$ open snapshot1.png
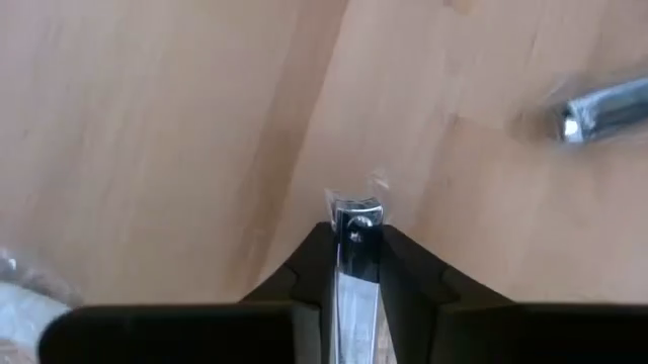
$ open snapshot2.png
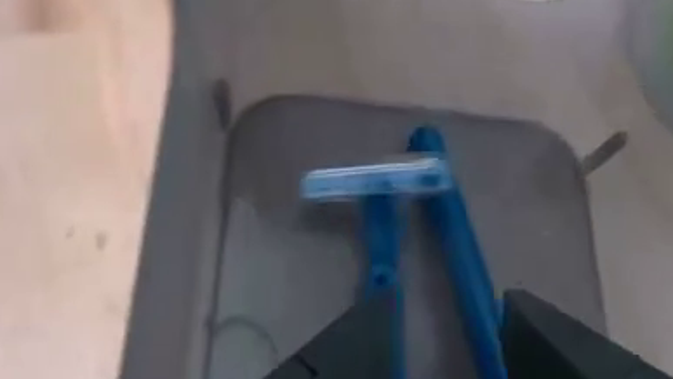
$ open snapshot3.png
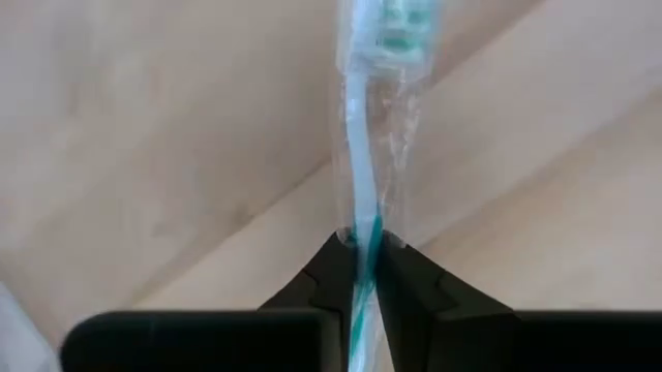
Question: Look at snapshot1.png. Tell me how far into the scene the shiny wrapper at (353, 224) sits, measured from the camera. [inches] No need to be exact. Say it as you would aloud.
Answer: four inches

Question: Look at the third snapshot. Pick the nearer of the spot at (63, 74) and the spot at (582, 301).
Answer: the spot at (63, 74)

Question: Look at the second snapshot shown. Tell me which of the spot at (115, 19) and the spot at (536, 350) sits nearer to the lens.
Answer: the spot at (536, 350)

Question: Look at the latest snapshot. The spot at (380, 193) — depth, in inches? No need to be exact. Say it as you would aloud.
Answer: four inches

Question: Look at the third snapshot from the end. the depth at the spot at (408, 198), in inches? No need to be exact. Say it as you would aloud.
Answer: five inches

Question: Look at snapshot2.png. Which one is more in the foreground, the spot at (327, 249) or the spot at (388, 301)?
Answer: the spot at (388, 301)

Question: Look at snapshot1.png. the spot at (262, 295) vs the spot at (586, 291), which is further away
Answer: the spot at (586, 291)

